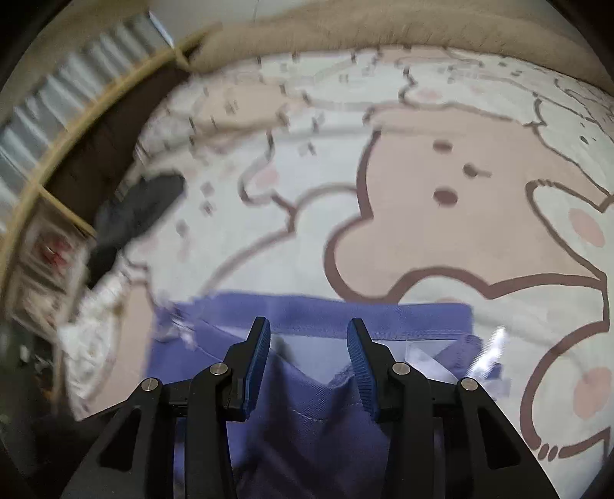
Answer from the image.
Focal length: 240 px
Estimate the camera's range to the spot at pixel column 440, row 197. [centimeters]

Somewhere near 18.7 cm.

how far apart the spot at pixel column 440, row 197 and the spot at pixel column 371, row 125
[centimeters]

I'd say 15.6 cm.

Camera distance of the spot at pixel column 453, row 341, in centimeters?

10.7 cm from the camera.

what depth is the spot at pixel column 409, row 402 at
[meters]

0.058 m or so.

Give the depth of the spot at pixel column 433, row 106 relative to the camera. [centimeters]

24.9 cm, roughly.

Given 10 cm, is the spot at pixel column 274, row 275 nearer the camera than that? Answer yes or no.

No

